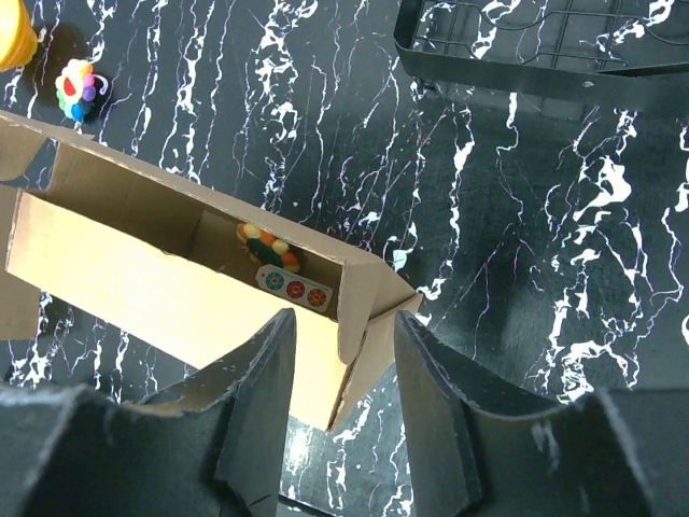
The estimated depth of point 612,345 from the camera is 34 centimeters.
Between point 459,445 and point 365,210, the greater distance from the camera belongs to point 365,210.
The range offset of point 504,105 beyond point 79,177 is 6 centimeters.
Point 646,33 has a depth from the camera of 35 centimeters.
